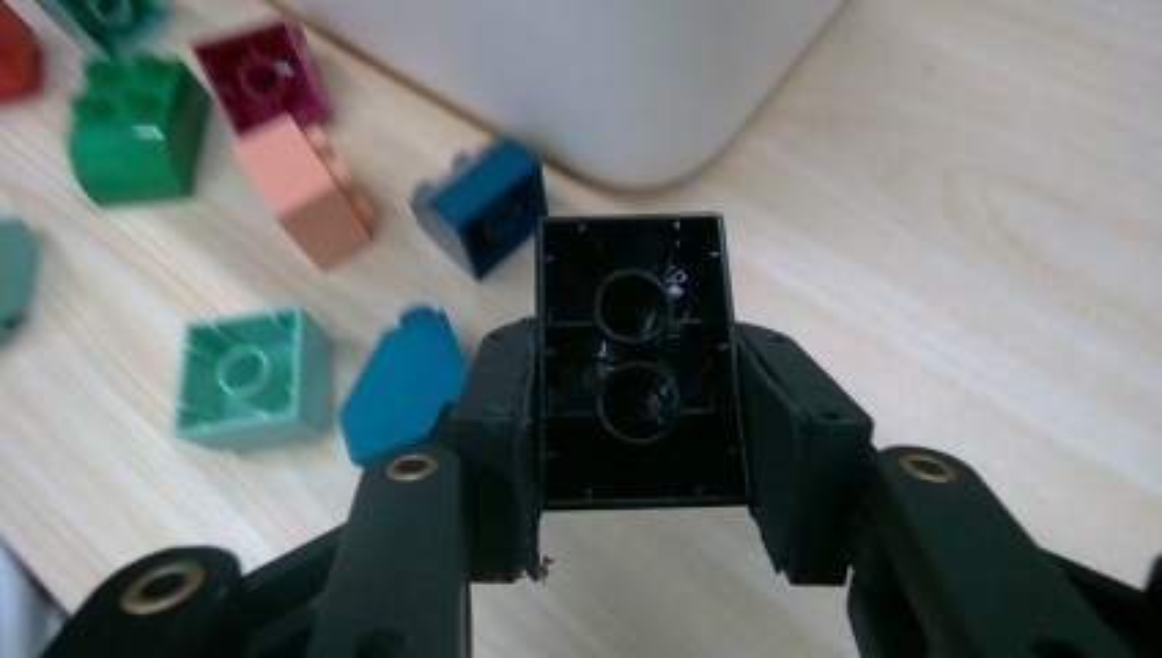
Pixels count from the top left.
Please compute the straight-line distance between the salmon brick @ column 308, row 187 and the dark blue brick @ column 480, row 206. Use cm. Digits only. 5.0
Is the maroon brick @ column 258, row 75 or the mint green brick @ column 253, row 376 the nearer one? mint green brick
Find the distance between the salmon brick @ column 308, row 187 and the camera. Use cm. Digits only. 16.5
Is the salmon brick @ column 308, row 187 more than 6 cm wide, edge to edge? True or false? false
